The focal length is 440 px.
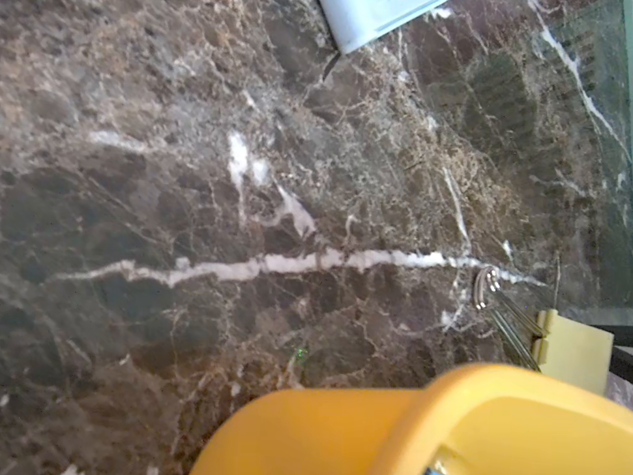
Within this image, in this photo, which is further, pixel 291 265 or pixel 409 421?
pixel 291 265

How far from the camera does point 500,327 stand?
244 mm

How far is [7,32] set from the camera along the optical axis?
0.094 m

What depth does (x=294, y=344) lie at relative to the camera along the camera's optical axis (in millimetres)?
145

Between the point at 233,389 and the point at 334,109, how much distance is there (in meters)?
0.104

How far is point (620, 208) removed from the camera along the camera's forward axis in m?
0.392

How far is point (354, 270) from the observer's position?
0.562 feet

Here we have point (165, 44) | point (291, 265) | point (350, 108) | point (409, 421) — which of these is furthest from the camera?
point (350, 108)

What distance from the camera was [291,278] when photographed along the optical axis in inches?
5.82

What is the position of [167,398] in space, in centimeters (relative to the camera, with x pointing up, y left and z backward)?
(-4.0, 3.9, -10.8)

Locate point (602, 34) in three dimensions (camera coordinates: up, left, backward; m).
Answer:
(0.134, -0.195, -0.407)

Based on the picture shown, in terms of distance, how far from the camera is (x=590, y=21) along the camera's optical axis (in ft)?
1.293

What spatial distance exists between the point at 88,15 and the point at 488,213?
0.665ft

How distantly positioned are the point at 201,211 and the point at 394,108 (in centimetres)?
10.9

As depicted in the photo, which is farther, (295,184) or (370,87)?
(370,87)

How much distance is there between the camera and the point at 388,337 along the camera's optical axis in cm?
18.0

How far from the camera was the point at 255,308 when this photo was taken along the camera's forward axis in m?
0.135

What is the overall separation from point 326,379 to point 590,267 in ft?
0.805

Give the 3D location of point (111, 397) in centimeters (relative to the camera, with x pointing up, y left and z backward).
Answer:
(-3.7, 5.0, -9.7)

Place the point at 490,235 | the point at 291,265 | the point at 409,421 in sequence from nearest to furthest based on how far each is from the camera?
the point at 409,421
the point at 291,265
the point at 490,235

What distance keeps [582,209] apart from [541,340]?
0.113 meters

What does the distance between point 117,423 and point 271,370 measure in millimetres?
52
